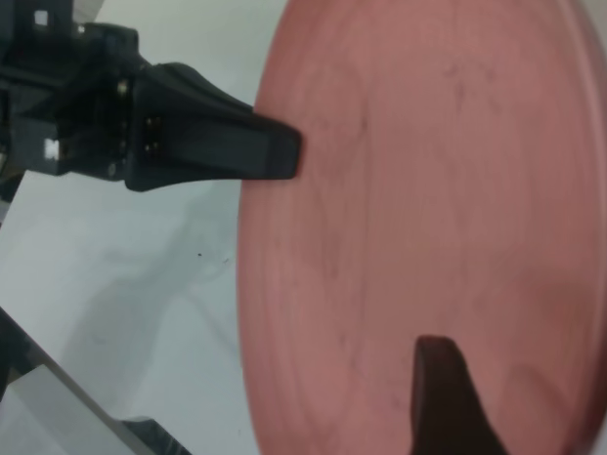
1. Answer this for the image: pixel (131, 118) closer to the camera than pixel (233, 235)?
Yes.
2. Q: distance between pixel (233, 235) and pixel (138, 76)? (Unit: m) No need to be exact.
0.25 m.
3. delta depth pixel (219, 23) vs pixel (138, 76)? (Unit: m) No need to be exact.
0.35 m.
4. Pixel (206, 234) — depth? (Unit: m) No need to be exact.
0.51 m.
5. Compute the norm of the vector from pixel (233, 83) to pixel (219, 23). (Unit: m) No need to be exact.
0.09 m.
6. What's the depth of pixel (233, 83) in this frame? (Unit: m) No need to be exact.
0.55 m.
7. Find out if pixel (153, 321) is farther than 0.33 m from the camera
Yes.
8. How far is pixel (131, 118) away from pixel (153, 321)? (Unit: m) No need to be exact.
0.30 m.
